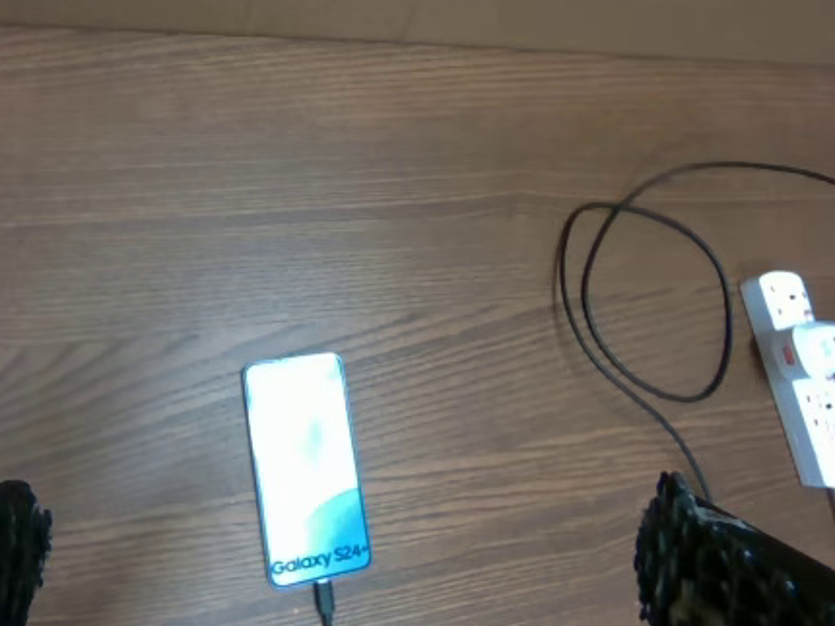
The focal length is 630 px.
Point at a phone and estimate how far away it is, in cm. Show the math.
Location: (313, 508)
Endpoints: (292, 359), (321, 578)
Span in the image = sqrt((321 - 292)^2 + (578 - 359)^2) = 221 px
Physical span: about 15.9 cm
Depth = focal length * physical span / span in the image = 630 * 15.9 / 221 = 45.3 cm
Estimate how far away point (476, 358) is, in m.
0.537
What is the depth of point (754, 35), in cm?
68.4
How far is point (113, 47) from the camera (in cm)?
51.1
